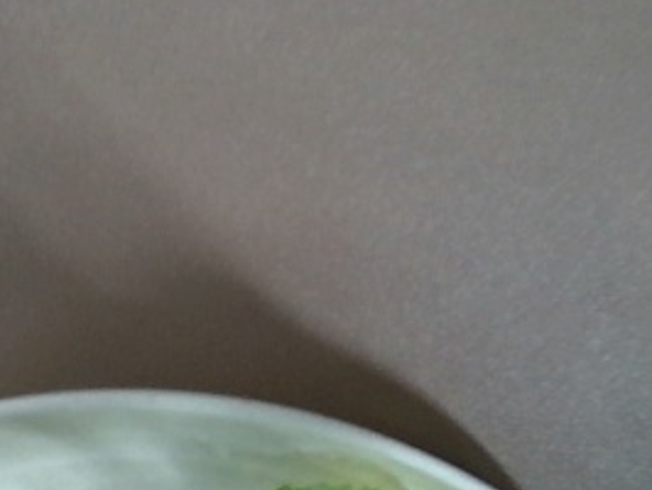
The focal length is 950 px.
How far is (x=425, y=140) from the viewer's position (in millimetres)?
177

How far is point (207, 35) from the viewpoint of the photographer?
0.169 metres

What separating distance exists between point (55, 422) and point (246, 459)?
0.117ft

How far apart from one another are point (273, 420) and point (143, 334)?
0.035 meters

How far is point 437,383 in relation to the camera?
0.608 ft

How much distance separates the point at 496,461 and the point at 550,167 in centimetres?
5.7

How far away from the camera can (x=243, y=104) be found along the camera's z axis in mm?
172

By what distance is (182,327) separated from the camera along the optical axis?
0.583 feet

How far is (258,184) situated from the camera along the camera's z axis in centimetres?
17.4

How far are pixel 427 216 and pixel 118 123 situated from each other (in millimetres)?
58

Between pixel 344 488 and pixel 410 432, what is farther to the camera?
pixel 410 432

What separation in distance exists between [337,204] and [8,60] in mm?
64

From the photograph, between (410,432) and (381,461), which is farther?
(410,432)

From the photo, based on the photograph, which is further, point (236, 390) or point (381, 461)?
point (236, 390)

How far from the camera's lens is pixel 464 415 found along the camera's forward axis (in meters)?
0.187

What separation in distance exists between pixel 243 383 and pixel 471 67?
7.0 centimetres

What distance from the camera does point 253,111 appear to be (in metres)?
0.172

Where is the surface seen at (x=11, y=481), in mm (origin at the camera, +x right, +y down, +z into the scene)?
(-58, 43, 165)

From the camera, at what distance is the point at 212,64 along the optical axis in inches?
6.68

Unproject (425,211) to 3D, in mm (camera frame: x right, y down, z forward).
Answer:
(17, -6, 179)

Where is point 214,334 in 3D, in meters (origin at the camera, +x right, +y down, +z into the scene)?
(-0.021, 0.017, 0.179)
